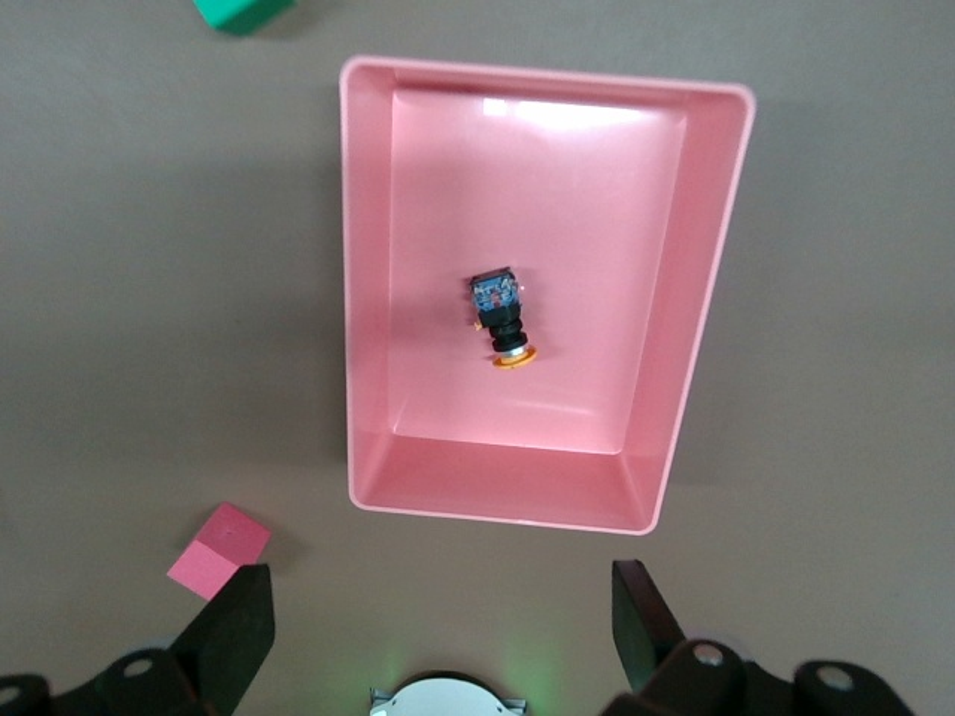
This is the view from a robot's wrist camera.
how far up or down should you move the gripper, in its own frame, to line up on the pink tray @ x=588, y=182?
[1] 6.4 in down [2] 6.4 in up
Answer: 2
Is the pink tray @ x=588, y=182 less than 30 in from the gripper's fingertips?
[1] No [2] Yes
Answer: 2
